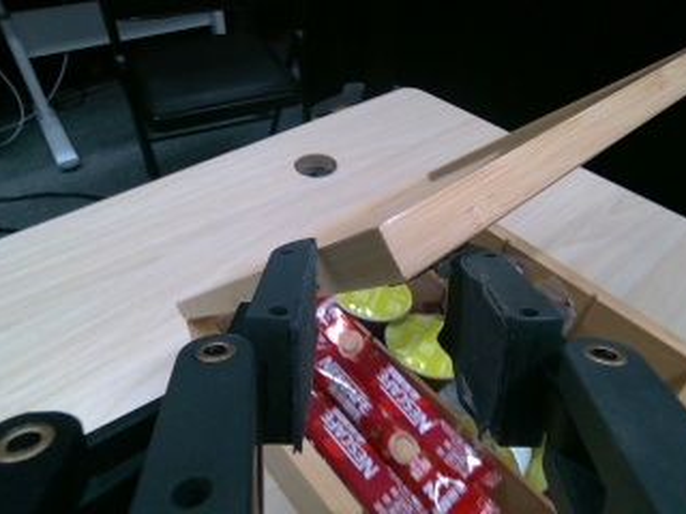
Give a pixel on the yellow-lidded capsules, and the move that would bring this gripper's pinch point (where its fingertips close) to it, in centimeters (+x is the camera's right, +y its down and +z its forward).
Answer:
(416,341), offset (3.4, 4.3, 16.4)

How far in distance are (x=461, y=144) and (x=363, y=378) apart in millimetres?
410

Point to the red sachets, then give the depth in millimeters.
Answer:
[395,427], 235 millimeters

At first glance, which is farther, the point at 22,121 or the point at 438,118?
the point at 22,121

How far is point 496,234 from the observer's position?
0.349 metres

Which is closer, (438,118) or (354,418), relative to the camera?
(354,418)

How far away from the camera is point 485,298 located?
0.081 metres

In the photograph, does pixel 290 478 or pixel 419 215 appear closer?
pixel 419 215

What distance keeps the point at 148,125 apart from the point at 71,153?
2.366 ft

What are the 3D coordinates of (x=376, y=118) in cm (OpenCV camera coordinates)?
(4.5, -18.6, 62.5)

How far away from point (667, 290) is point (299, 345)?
451mm

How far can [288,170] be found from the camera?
1.749 feet

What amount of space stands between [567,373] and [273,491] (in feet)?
0.855

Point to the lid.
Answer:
(577,138)

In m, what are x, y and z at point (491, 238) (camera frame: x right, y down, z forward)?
(0.113, -0.014, 0.352)

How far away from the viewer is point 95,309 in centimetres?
37.9

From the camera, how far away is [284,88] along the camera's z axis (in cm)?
117.1

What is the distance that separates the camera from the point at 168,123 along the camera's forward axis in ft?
3.626

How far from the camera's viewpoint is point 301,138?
586 millimetres

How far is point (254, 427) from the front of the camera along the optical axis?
0.057 metres
